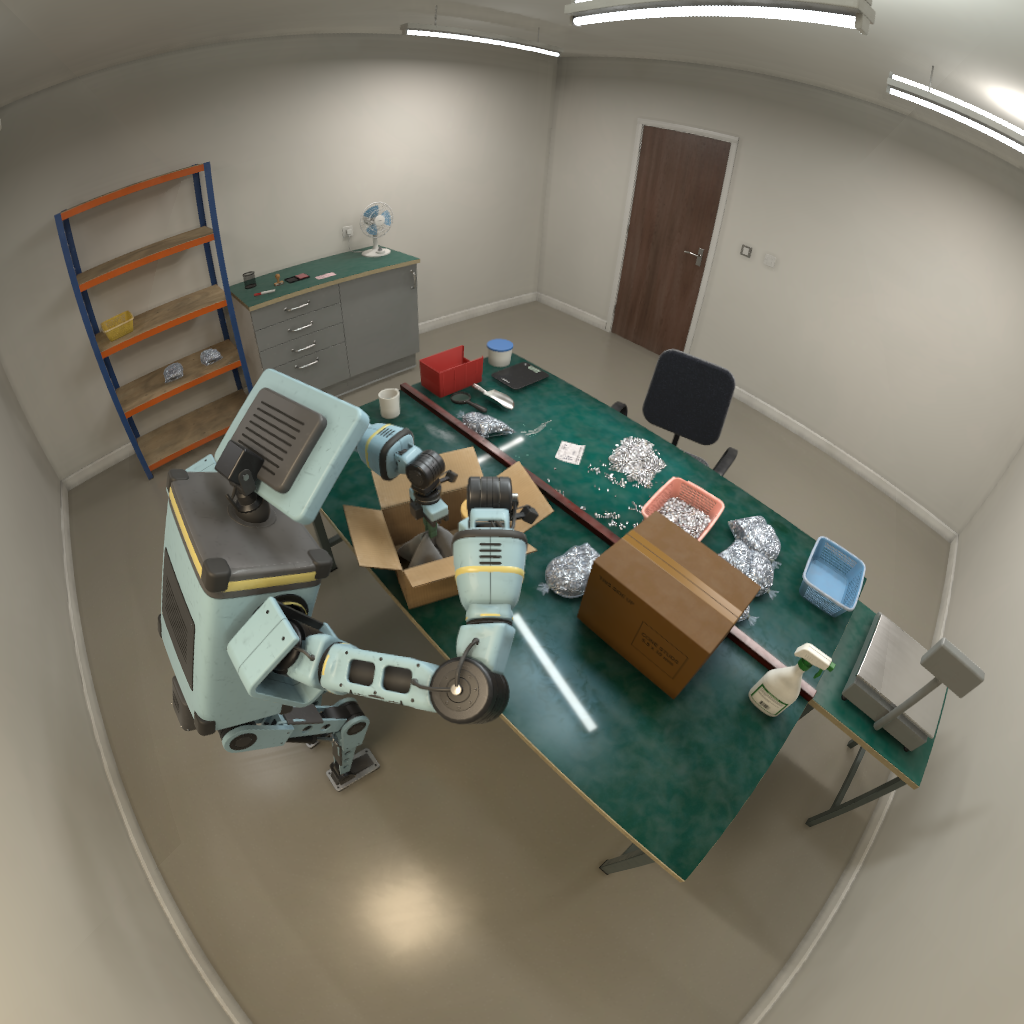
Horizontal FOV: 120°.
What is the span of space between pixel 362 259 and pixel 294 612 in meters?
3.003

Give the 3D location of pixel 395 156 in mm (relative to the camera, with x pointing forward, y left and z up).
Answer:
(2897, 865, 2641)

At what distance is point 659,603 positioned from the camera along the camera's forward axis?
40.45 inches

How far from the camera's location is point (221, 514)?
0.799 metres

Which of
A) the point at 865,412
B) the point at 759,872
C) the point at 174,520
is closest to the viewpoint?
the point at 174,520

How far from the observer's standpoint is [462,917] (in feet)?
4.054

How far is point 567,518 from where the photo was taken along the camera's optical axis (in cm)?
153.4

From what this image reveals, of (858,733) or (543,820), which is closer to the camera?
(858,733)

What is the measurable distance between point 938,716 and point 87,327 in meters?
4.066

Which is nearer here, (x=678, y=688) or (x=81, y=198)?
(x=678, y=688)

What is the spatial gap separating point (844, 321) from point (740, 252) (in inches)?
36.69

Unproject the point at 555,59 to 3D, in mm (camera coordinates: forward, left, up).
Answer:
(3045, -390, 4056)

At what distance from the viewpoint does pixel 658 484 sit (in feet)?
5.515

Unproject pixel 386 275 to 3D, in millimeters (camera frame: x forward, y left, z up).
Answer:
(2937, 839, 1581)

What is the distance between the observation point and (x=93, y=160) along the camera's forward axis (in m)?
1.517

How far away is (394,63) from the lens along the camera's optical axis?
2354 millimetres

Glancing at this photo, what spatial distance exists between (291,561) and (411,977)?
1.458 metres

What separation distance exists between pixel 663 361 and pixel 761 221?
1861 mm

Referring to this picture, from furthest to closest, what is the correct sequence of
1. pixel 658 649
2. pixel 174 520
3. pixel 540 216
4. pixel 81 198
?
pixel 540 216
pixel 81 198
pixel 658 649
pixel 174 520

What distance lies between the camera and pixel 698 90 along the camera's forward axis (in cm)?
248.8

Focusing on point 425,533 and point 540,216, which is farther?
point 540,216

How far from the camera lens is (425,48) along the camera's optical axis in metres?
2.389

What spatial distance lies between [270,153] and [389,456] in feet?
9.241
